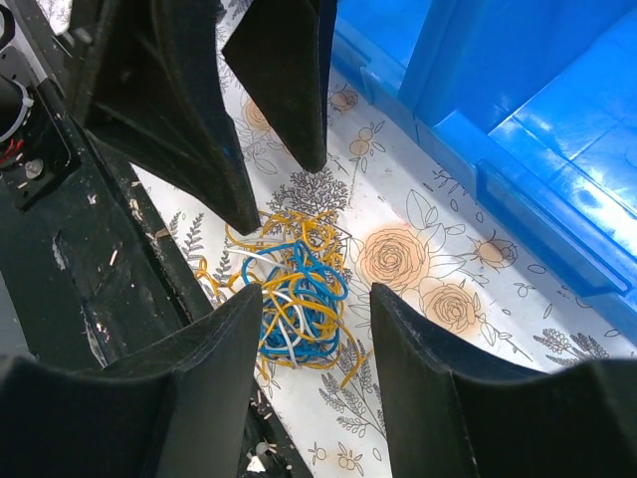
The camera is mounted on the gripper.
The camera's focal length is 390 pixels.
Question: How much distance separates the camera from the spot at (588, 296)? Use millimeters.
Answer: about 161 mm

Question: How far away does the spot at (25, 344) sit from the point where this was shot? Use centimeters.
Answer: about 29.9 cm

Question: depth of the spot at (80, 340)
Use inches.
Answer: about 11.1 in

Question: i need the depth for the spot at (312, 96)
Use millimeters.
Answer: about 177 mm

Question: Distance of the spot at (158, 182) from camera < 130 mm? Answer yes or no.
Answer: no

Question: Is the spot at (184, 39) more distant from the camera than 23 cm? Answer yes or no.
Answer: no

